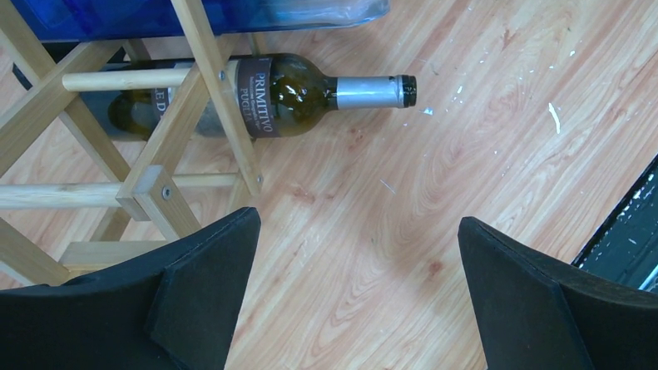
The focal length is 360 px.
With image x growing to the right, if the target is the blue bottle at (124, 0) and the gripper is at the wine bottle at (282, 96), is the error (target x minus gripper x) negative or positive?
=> Negative
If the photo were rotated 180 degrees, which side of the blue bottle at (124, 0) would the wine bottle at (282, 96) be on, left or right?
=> Left
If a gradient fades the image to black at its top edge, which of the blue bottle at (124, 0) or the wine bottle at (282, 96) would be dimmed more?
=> The blue bottle
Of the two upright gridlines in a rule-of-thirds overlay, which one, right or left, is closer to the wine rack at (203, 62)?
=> Left
